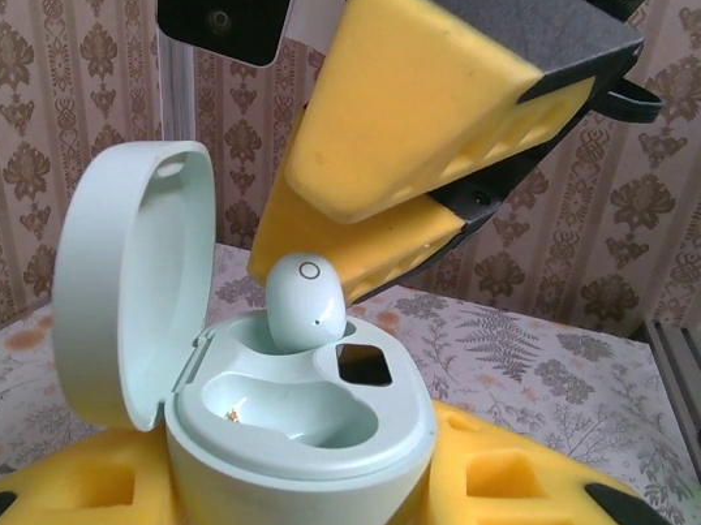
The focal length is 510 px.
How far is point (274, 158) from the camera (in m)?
0.817
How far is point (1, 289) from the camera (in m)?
0.626
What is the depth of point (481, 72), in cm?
7.8
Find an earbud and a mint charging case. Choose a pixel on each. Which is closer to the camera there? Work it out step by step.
Earbud: pixel (305, 297), depth: about 9.3 cm
Mint charging case: pixel (300, 452), depth: about 6.4 cm
Depths: 6.4 < 9.3
Closer to the camera: mint charging case
